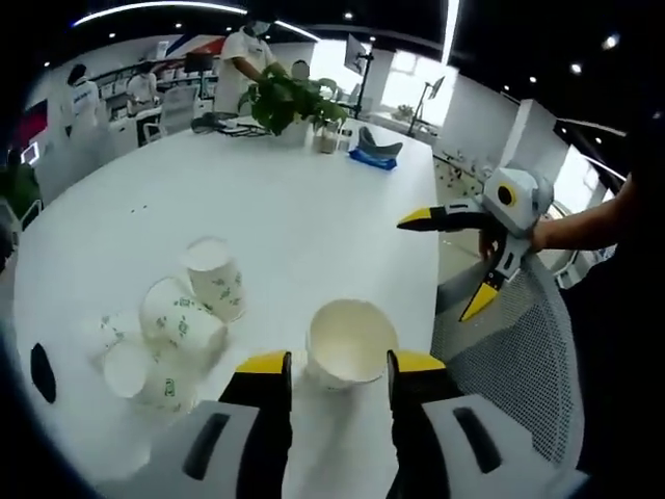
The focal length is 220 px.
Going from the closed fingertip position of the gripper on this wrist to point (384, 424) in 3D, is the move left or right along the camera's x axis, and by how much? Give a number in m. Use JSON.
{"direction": "right", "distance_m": 0.054}

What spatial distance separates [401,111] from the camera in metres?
3.520

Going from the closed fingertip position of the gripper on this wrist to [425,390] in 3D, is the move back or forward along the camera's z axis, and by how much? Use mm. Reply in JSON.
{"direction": "back", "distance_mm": 59}

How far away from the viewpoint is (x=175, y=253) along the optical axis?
0.926ft

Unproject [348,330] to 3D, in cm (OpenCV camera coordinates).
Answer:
(0.9, 6.7, 17.5)

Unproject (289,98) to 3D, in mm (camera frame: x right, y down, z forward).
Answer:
(-152, -477, 565)

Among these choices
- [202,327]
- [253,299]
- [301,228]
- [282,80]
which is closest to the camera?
[202,327]

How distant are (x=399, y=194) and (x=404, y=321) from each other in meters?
0.419

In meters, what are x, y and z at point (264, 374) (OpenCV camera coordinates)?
(-0.031, 0.053, 0.079)

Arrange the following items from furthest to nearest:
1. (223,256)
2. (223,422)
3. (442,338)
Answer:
(442,338) > (223,256) > (223,422)

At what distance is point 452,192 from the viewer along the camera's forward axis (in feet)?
10.860

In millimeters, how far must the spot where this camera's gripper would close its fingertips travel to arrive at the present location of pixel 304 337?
136

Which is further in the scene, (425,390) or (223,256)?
(223,256)

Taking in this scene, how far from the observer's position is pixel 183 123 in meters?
1.577

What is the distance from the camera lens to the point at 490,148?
3933 mm

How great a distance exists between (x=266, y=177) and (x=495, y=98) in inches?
231.10

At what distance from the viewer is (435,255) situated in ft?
1.392

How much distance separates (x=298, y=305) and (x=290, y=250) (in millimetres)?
104

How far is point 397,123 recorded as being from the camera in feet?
9.659

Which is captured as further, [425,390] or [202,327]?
[202,327]

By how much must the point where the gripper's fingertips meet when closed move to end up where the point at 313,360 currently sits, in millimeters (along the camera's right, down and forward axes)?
(-16, 33, 26)

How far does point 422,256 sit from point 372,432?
1.072 ft

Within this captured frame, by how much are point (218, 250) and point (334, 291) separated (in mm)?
166

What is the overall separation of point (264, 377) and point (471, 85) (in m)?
5.973

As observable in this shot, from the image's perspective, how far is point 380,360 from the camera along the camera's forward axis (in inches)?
6.07

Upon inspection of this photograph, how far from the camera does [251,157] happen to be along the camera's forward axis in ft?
2.009

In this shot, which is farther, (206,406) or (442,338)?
(442,338)
